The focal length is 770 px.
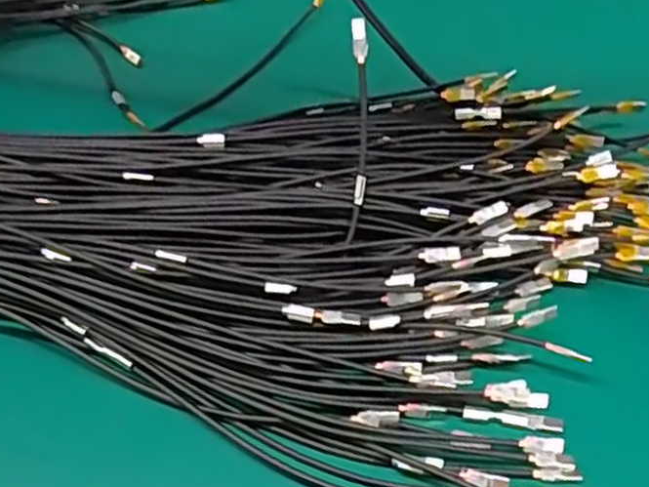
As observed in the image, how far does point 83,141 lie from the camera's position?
53.7cm

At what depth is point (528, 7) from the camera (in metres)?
0.730

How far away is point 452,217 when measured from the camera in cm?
47.0

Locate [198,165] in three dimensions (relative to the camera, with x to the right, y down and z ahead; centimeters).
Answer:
(-7.9, -5.0, 50.9)

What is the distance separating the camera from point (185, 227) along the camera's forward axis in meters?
0.483

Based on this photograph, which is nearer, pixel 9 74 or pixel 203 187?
pixel 203 187

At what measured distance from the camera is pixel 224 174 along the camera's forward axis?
512 millimetres

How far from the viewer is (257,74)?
0.654 m

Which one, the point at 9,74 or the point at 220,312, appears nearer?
the point at 220,312

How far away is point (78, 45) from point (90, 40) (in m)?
0.011

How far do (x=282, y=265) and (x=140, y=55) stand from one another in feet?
0.952

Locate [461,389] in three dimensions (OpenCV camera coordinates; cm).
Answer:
(7.3, 7.8, 40.3)

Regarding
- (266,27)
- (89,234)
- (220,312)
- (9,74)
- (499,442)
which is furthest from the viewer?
(266,27)

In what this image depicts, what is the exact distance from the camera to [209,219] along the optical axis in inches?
19.22

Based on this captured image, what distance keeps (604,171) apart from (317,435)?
0.776 ft

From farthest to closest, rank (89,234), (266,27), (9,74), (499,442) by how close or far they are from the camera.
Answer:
1. (266,27)
2. (9,74)
3. (89,234)
4. (499,442)

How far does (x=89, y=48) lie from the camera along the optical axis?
66.8cm

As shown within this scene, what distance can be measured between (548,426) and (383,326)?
4.14 inches

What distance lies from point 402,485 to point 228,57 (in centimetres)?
42.6

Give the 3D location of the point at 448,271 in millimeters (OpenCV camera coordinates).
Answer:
(73, 17, 446)

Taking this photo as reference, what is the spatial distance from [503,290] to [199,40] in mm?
377

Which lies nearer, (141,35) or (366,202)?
(366,202)

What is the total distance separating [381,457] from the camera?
14.93 inches
